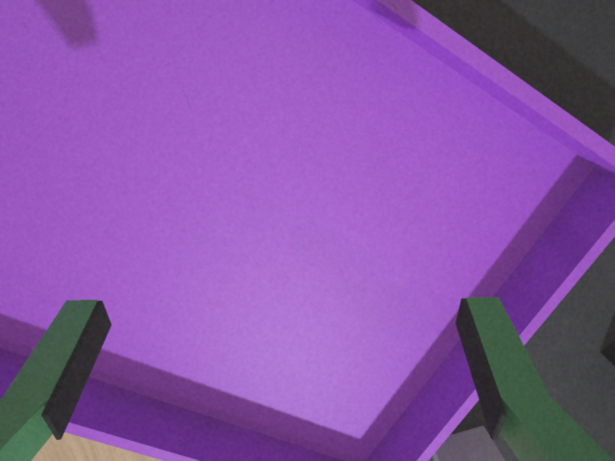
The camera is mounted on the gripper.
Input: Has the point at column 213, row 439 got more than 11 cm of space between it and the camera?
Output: yes
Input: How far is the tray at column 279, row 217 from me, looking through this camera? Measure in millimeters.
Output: 212 mm
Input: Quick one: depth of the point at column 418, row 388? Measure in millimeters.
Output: 263 mm
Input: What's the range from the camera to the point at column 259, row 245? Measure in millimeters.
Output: 216 mm
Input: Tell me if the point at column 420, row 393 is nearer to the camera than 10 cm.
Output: no
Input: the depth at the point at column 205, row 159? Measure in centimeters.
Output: 19.8 cm
